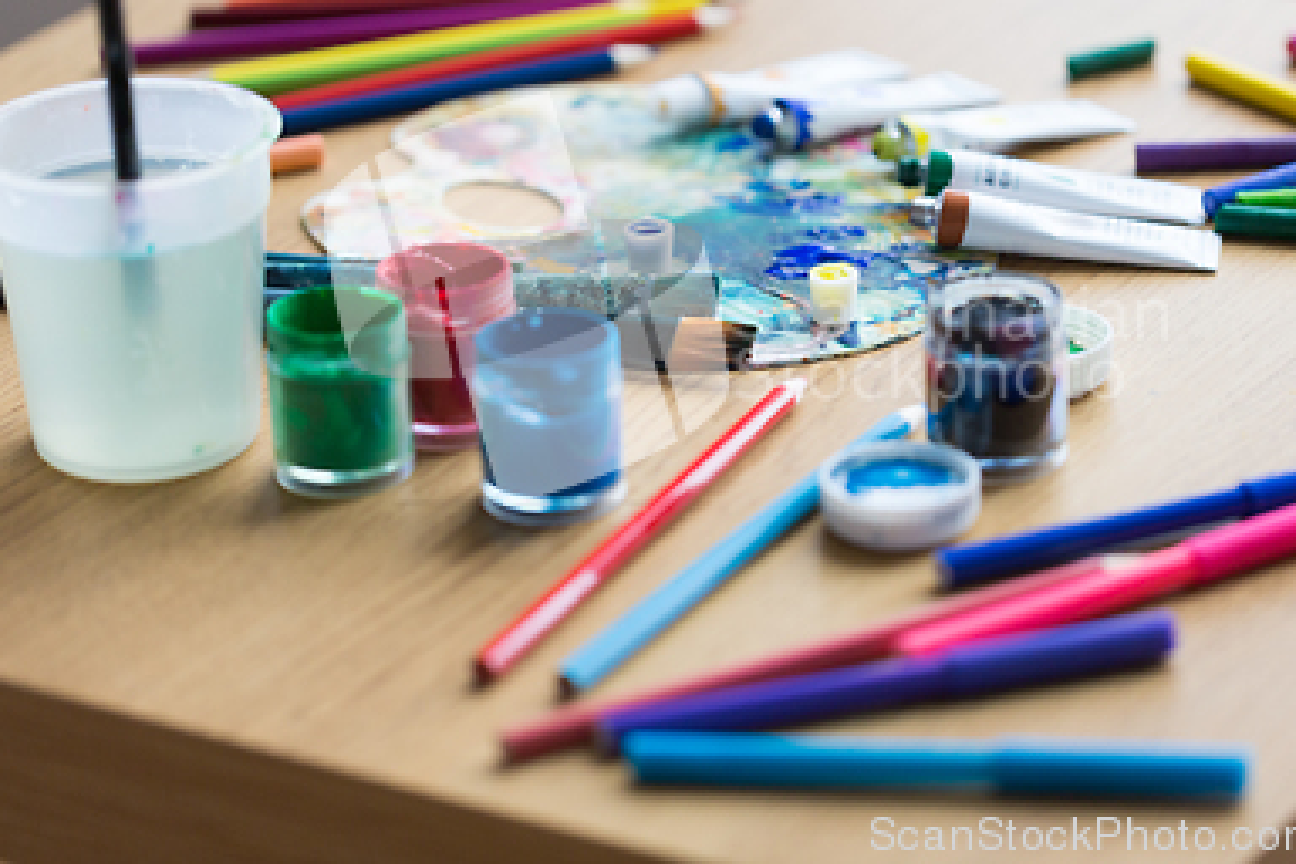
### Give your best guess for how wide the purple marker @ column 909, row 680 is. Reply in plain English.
Roughly 9 mm.

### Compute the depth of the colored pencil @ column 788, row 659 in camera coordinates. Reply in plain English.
Looks like 639 mm.

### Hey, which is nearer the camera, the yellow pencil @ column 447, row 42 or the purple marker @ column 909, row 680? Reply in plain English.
Going with the purple marker.

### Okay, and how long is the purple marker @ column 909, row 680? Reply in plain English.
I'd guess 129 mm.

